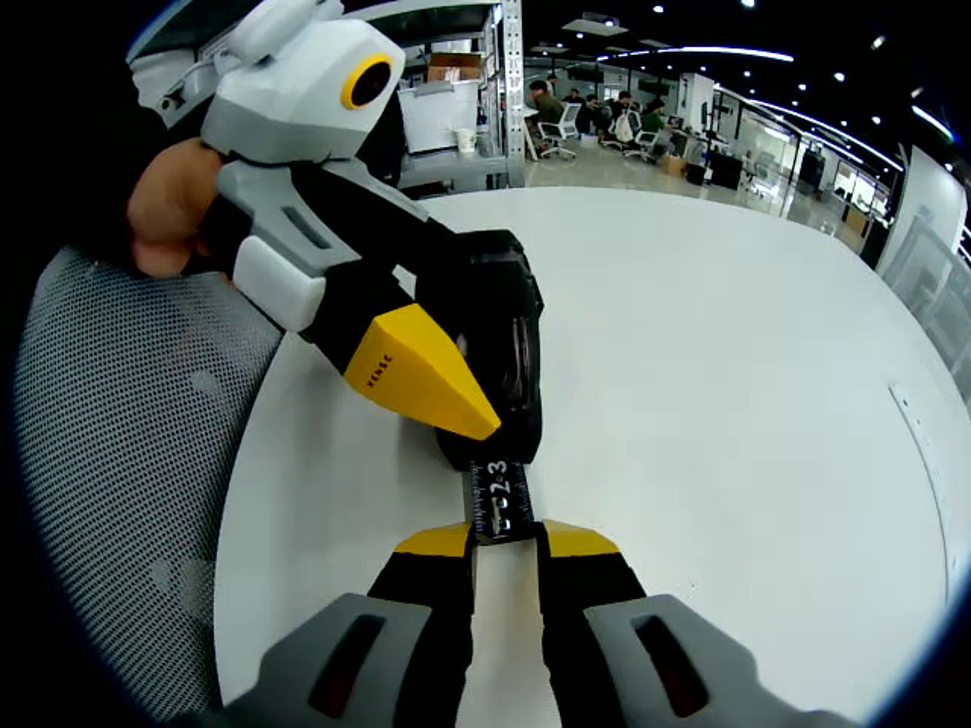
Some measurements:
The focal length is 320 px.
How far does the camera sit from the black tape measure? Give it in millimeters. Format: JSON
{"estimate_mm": 118}

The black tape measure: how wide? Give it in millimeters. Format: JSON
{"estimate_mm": 21}

